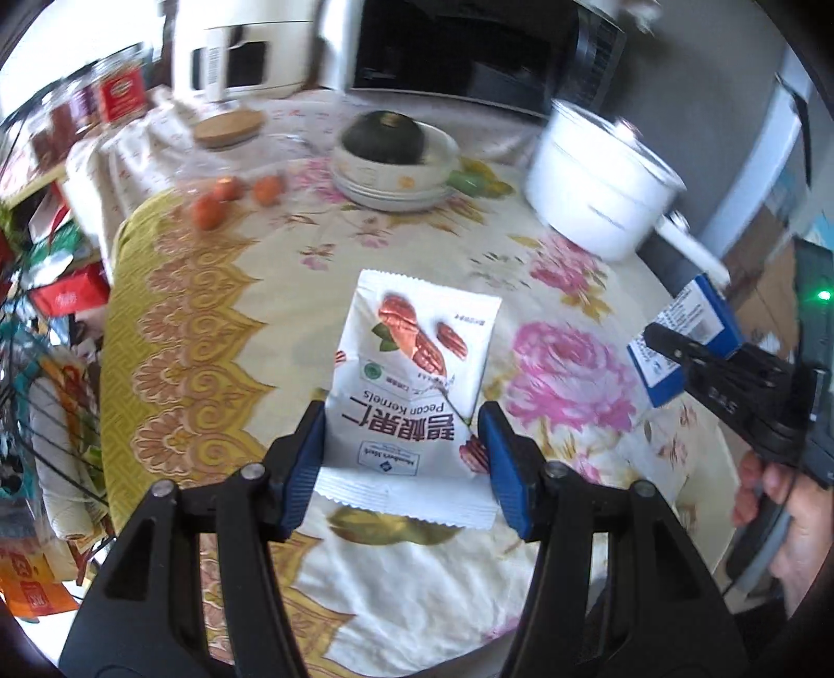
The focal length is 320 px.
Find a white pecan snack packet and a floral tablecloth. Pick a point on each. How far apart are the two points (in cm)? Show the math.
White pecan snack packet: pixel (412, 386), depth: about 11.1 cm
Floral tablecloth: pixel (547, 292), depth: about 34.3 cm
Offset in the image plane: about 17.4 cm
Depth offset = 34.3 - 11.1 = 23.2 cm
Total distance = sqrt(offset in the image plane^2 + depth offset^2) = sqrt(17.4^2 + 23.2^2) = 29.0 cm
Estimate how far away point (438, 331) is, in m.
0.116
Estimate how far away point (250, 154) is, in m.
0.263
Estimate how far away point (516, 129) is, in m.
0.481
